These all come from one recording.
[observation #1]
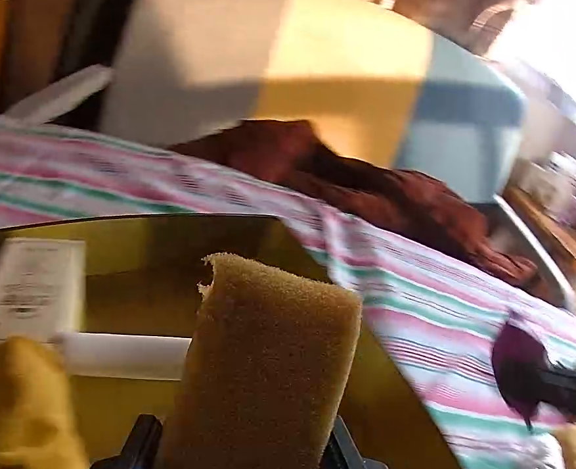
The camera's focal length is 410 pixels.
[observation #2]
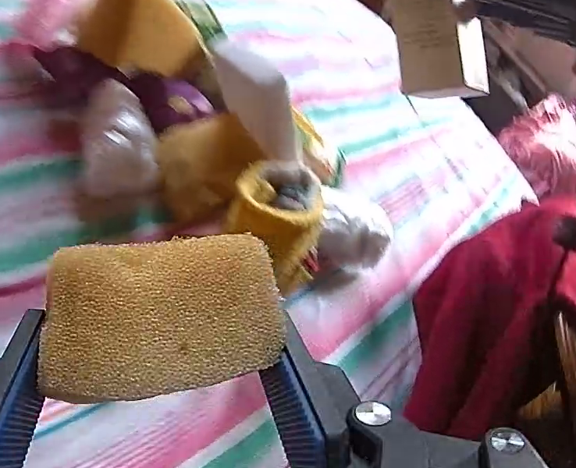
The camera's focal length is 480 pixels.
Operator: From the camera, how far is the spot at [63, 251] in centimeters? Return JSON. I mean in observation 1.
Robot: {"estimate_cm": 22.6}
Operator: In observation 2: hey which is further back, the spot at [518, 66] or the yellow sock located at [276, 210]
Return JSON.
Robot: {"estimate": "spot at [518, 66]"}
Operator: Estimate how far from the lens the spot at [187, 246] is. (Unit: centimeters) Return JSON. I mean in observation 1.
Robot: {"estimate_cm": 31.8}
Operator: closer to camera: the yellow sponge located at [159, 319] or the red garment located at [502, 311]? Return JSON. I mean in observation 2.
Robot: {"estimate": "yellow sponge"}
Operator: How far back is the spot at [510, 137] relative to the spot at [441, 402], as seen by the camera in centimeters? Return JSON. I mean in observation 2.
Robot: {"estimate_cm": 86.0}
